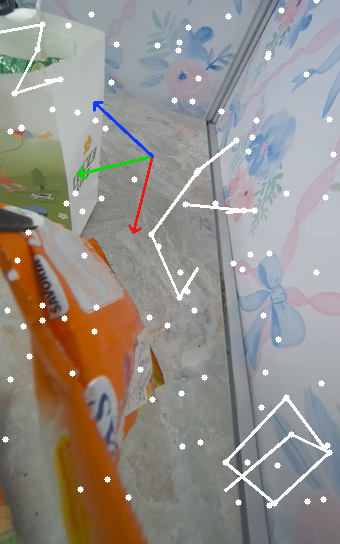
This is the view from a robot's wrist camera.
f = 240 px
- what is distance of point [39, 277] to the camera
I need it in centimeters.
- 7.9 cm
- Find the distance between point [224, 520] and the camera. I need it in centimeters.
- 31.5 cm
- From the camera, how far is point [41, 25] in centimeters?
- 22.0 cm
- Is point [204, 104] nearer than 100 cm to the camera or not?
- Yes
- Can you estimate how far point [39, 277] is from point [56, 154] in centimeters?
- 20.8 cm
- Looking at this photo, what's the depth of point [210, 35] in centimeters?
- 59.6 cm
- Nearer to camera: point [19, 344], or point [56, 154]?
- Point [56, 154]
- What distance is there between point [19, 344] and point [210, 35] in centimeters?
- 86.0 cm
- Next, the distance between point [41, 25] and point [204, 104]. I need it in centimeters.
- 67.1 cm
